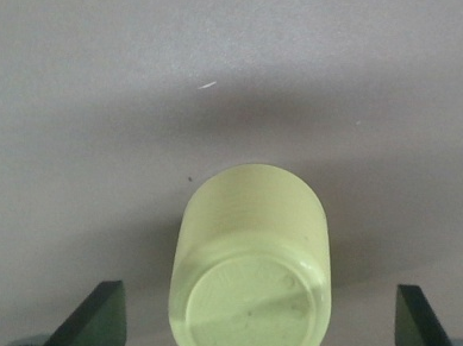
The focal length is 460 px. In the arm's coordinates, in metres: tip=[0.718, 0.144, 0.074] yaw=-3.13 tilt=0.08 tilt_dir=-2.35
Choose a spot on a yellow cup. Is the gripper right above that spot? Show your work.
Yellow cup: pixel (249, 299)
Spot straight below the gripper: (265, 295)
Gap right in the picture ≈ -0.005 m
Gap up in the picture ≈ 0.002 m
Picture right, in the arm's axes = (cos(yaw), sin(yaw)) = (cos(-3.13), sin(-3.13)) = (-1.000, -0.012)
Picture up, in the arm's axes = (-sin(yaw), cos(yaw)) = (0.012, -1.000)
Move = gap right × picture right + gap up × picture up = -0.005 × (-1.000, -0.012) + 0.002 × (0.012, -1.000) = (0.005, -0.002) m
Target = tip + move = (0.718, 0.144) + (0.005, -0.002) = (0.723, 0.142) m
Distance to move = √(0.005² + (-0.002)²) = 0.005 m
Lined up (within 0.02 m)? 0.005 < 0.02, so yes
